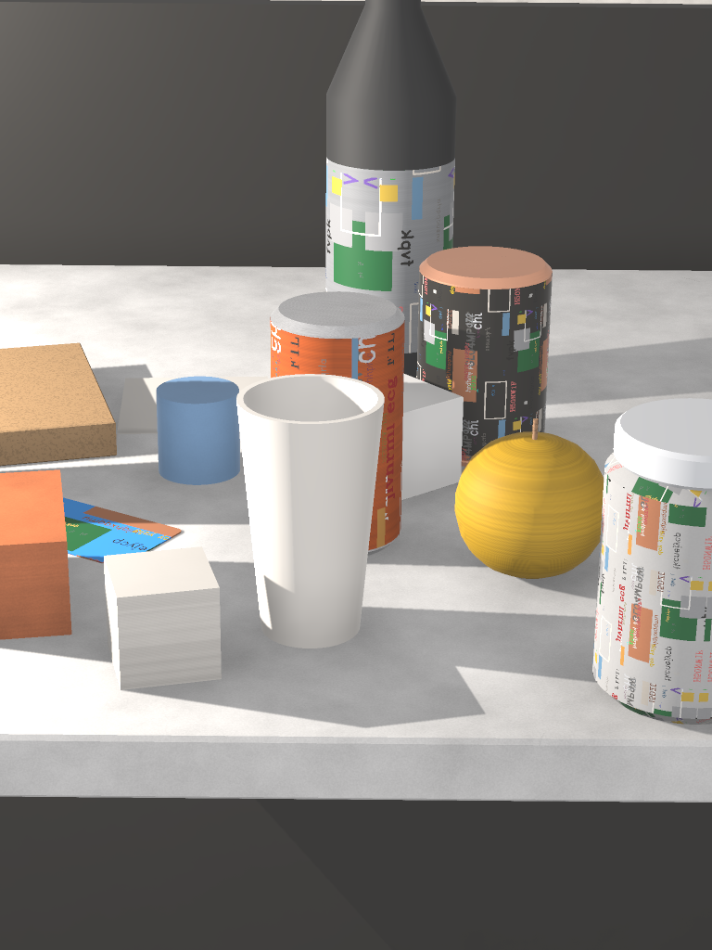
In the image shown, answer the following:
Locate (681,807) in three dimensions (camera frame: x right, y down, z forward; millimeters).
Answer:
(278, 283, 1627)

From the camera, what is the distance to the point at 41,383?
1.14 meters

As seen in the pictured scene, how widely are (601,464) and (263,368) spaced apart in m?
0.26

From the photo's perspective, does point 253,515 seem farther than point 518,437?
No

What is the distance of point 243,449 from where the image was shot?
84.4 centimetres

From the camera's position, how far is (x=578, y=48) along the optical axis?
4.554 ft

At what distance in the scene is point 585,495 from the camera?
905 millimetres

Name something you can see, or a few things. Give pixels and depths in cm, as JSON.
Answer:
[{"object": "cylinder", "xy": [197, 430], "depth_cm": 103.3}, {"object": "cube", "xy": [162, 618], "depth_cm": 82.0}]

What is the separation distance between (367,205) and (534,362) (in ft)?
0.45

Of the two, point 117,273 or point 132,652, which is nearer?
point 132,652

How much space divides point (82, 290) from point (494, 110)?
1.081ft

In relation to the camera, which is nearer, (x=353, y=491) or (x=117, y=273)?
(x=353, y=491)

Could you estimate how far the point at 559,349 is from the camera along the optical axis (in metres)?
1.27

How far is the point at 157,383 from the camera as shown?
1188mm

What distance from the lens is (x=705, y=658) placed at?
786mm

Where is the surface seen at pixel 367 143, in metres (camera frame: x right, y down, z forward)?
(0.007, -0.189, 1.087)

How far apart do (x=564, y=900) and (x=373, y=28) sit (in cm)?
86.9

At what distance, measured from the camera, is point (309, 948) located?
168.2 centimetres
